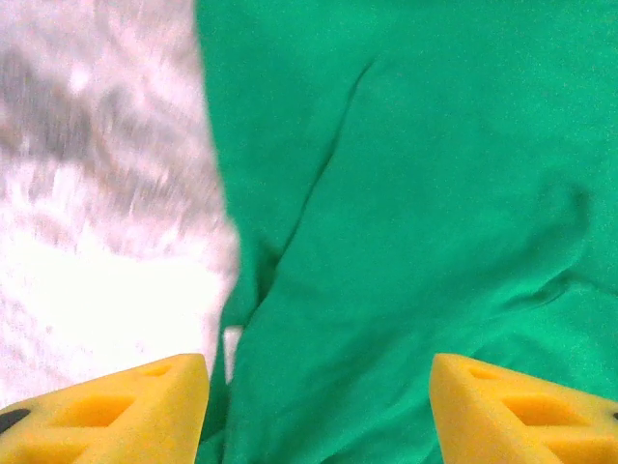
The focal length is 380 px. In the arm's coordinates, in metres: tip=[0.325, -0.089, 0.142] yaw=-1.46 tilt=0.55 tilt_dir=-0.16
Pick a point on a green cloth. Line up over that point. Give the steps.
Green cloth: pixel (419, 150)
Going straight down, the gripper lands at: (284, 313)
Offset right in the image ≈ 0.081 m
Offset up in the image ≈ 0.096 m
Image right, in the arm's axes = (cos(yaw), sin(yaw)) = (cos(-1.46), sin(-1.46)) = (0.111, -0.994)
Image up, in the arm's axes = (-sin(yaw), cos(yaw)) = (0.994, 0.111)
Move = offset right · image right + offset up · image up = 0.081 · (0.111, -0.994) + 0.096 · (0.994, 0.111) = (0.104, -0.070) m
Goal = tip + move = (0.325, -0.089) + (0.104, -0.070) = (0.429, -0.159) m
Length of the move = √(0.104² + (-0.070)²) = 0.125 m
Lined up already (within 0.02 m)? 0.125 ≥ 0.02, so no
